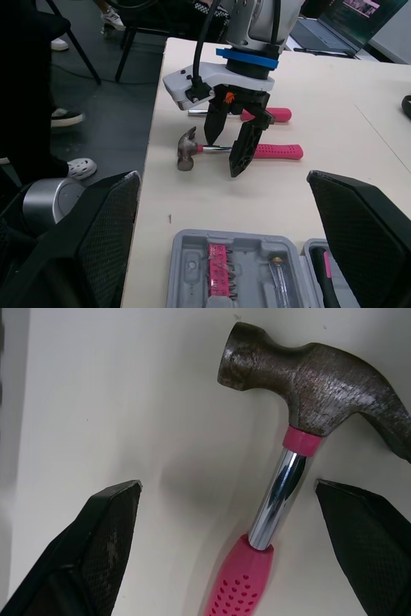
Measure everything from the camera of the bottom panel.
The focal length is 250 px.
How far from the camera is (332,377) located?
72 millimetres

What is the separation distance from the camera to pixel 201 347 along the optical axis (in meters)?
0.09

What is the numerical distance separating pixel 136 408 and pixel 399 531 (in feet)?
0.31

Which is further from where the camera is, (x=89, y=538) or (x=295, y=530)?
(x=295, y=530)

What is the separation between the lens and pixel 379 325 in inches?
3.11

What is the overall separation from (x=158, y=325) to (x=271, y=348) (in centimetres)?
4.4

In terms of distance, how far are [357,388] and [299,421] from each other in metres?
0.02

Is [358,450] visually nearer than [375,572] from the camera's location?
No

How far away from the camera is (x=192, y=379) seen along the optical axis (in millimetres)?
95

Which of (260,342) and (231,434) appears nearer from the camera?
(260,342)

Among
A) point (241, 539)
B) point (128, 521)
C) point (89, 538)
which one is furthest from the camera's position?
point (241, 539)

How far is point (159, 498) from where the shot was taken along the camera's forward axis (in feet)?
0.38

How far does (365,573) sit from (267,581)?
55mm

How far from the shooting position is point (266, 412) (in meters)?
0.09

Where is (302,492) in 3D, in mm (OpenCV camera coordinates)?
(38, 11, 99)

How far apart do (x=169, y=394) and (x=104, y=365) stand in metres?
0.03

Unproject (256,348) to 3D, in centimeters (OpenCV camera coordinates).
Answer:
(1.5, -3.4, 7.4)

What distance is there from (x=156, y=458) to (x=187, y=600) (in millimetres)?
78

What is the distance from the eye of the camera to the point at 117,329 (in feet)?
0.31

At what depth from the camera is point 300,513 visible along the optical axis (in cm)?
10.2

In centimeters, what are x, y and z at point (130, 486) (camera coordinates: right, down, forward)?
(-2.6, 0.8, 8.8)

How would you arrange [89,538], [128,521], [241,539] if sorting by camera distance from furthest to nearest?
[241,539] > [128,521] > [89,538]

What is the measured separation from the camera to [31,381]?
110 mm
